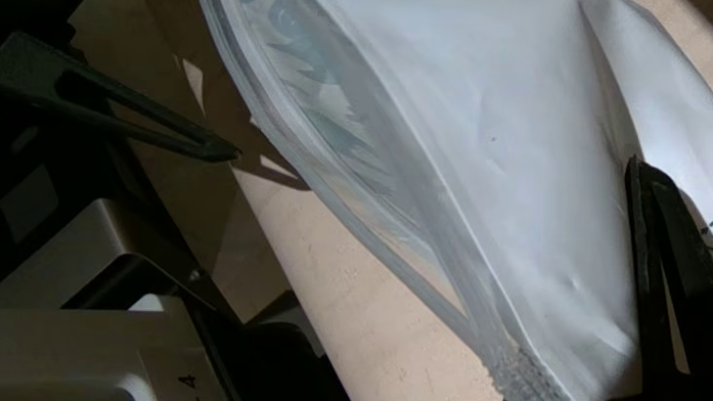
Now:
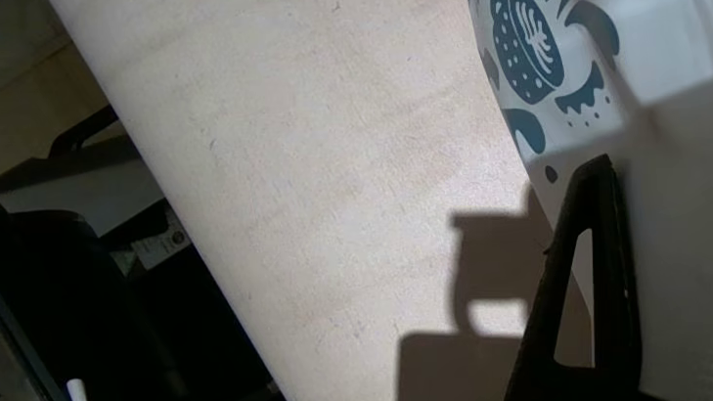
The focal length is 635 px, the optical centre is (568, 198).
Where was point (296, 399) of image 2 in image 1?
out of view
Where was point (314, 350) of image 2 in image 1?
[376, 393]
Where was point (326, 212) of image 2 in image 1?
[380, 288]
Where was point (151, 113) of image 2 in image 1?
[279, 233]
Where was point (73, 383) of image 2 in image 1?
out of view
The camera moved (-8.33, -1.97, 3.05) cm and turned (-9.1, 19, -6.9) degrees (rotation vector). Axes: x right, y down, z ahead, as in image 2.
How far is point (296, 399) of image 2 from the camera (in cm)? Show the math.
Match in image 1: out of view, so can't triangulate
Estimated depth ≈ 19.0 cm
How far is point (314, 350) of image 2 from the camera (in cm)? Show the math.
Match in image 1: (376, 393)
Lens distortion: small
Without the rotation = (376, 393) rotated by (9.1, -19, 6.9) degrees = (102, 270)
Parallax in x = 102 - 314 = -212 px
Pixels from centre = 102 - 568 = -466 px
Depth = (focal length · move right - pixels from centre · move ahead) / parallax = (635 · (-8.33) - (-466) · 3.05) / (-212) = (-5289.55 - (-1421.3)) / (-212) = -3868.25 / (-212) = 18.2 cm
